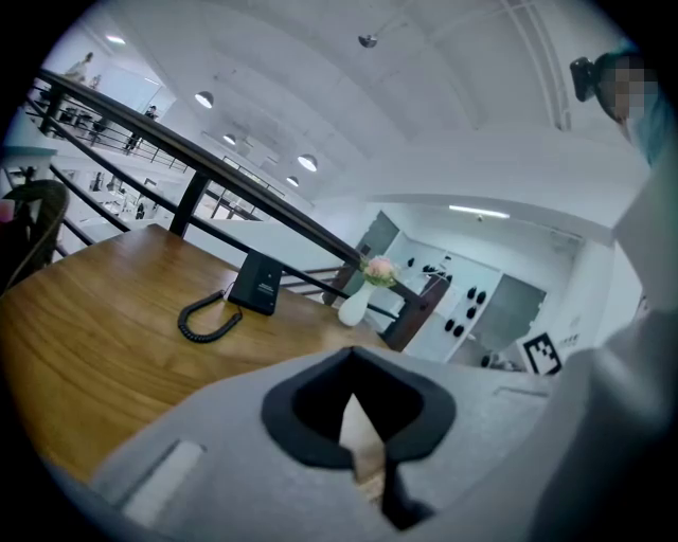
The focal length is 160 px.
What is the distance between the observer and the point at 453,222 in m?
3.26

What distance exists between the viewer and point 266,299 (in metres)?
0.41

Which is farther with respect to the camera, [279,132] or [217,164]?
[279,132]

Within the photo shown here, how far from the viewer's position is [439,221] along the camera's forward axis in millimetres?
3577

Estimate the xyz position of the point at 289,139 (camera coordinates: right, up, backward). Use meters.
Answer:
(-1.473, 3.550, -3.478)

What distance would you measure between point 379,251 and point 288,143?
402.5 cm

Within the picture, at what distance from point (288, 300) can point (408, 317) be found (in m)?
1.14

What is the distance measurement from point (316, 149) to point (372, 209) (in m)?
2.30

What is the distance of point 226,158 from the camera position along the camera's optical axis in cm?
374.1

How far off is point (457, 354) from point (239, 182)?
402.7 cm

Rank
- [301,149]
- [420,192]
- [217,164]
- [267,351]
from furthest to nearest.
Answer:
[301,149]
[420,192]
[217,164]
[267,351]

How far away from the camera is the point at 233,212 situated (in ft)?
13.86

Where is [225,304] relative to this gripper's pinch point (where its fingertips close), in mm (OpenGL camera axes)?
(-300, -30, -225)

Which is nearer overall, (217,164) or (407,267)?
(217,164)

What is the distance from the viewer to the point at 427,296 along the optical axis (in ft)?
4.62

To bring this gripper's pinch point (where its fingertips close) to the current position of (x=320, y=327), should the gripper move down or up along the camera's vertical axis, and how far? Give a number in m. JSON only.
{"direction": "down", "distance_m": 0.156}

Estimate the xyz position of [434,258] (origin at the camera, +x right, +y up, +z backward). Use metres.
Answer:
(2.316, 0.297, -3.777)

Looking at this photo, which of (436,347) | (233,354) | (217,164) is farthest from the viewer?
(436,347)

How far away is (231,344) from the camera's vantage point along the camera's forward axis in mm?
260

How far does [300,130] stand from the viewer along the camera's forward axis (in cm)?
329.6

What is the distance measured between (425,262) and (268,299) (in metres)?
4.24

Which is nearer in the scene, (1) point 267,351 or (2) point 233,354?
(2) point 233,354

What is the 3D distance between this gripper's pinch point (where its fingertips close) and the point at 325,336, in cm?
45.7

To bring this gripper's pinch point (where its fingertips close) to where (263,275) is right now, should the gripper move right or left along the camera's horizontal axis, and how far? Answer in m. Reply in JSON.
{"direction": "left", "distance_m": 0.250}

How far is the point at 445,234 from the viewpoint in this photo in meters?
3.54

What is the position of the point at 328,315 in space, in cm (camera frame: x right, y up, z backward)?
(-6.9, -20.6, -70.2)

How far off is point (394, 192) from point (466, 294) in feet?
8.58
